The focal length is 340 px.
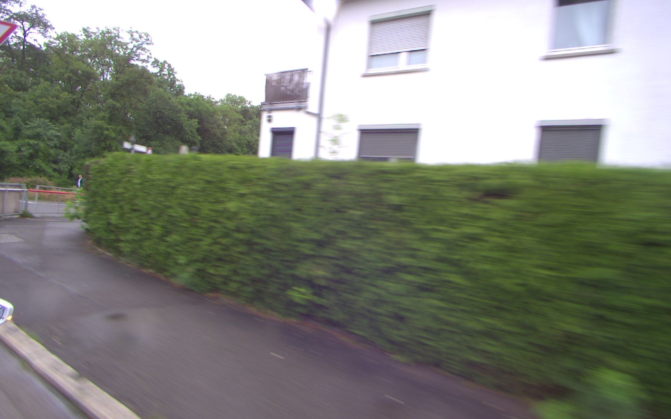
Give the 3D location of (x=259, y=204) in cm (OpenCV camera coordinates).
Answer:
(-96, -17, 429)

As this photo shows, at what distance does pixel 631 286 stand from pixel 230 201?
165 inches

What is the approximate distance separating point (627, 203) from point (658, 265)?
0.45 metres

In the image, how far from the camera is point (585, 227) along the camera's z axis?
2.60 metres

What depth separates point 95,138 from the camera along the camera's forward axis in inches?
1108

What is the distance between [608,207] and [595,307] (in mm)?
738

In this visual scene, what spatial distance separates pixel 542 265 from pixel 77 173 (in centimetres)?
3346

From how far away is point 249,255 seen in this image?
4.47 metres

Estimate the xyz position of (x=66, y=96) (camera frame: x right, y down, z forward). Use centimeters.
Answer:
(-2472, -1080, 3152)

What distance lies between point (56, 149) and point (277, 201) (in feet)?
107

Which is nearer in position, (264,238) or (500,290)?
(500,290)

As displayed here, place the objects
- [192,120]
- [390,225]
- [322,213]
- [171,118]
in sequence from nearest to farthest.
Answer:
[390,225], [322,213], [171,118], [192,120]

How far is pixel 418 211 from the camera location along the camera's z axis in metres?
3.29

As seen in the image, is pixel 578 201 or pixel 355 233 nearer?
pixel 578 201

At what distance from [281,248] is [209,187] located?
150 centimetres

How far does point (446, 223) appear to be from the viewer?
317cm

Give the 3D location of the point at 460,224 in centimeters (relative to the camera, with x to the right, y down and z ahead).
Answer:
(111, 5, 309)

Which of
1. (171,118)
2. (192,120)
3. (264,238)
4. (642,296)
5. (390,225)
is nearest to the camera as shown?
(642,296)

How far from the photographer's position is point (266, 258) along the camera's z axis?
4.32m

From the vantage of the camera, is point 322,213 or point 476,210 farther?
point 322,213

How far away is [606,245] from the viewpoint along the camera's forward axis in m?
2.53

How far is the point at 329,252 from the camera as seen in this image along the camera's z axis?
3801mm

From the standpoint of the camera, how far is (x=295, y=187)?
4.05m
